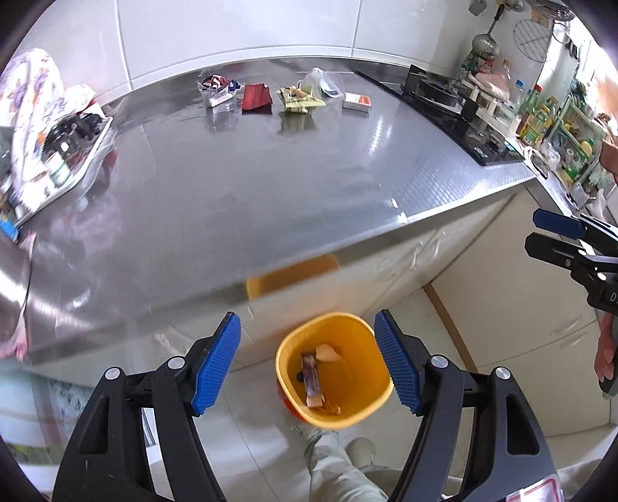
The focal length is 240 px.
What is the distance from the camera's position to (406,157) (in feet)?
0.993

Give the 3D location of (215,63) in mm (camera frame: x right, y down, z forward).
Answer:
(-218, -451, 397)

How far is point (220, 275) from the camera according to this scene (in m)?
0.188

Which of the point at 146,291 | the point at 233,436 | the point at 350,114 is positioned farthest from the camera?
the point at 233,436

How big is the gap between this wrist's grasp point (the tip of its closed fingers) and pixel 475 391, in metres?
0.096

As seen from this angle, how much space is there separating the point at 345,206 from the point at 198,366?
0.674 feet

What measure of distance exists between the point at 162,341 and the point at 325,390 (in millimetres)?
450

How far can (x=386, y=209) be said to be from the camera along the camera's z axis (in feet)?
0.794

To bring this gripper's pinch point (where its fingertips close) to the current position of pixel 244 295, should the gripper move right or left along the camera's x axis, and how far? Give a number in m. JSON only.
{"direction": "left", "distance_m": 0.058}

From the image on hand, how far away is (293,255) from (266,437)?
86.7cm

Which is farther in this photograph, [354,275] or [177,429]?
[354,275]

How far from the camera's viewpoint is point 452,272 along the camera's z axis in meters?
0.857

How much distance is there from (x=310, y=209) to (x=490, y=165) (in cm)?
39.9

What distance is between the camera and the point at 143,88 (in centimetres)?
35.2

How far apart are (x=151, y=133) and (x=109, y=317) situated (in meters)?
0.324

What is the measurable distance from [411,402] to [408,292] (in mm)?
912

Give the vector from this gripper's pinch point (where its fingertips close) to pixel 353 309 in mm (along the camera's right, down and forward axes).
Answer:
(125, 115, 481)

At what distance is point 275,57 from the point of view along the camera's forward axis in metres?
0.443

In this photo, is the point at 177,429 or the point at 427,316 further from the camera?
the point at 427,316

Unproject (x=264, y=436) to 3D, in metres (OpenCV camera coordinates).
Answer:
(-0.164, 0.700, 0.693)

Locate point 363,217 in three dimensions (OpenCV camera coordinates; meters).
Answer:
(0.056, -0.037, 0.232)

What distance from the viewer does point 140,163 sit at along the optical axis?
264 mm

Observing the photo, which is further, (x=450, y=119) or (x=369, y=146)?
(x=450, y=119)

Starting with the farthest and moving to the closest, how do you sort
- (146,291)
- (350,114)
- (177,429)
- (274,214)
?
(350,114), (274,214), (146,291), (177,429)

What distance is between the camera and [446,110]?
435mm

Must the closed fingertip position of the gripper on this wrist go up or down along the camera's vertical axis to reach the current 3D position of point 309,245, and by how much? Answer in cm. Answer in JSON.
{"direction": "up", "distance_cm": 4.2}

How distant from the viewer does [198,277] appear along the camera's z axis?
7.28 inches
